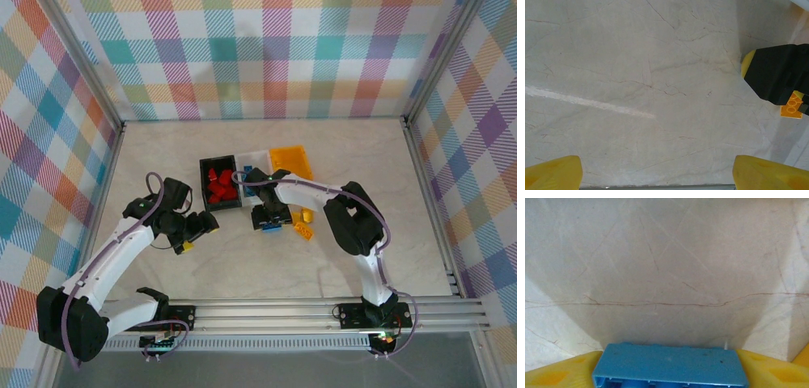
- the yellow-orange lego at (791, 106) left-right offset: 23.1 cm to the right
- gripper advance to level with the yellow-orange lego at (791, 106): 20.2 cm
